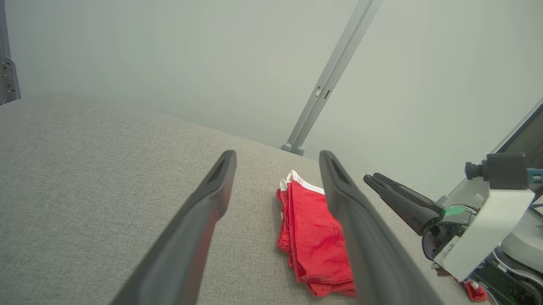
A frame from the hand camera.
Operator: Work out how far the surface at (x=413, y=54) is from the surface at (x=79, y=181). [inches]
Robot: 38.7
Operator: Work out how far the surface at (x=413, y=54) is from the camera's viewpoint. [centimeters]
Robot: 74.8
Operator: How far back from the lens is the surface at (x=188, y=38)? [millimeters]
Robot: 635
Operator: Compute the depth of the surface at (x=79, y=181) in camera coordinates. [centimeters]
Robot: 24.3
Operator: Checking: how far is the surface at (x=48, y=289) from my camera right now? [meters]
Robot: 0.159
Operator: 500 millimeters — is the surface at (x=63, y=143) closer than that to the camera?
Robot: yes
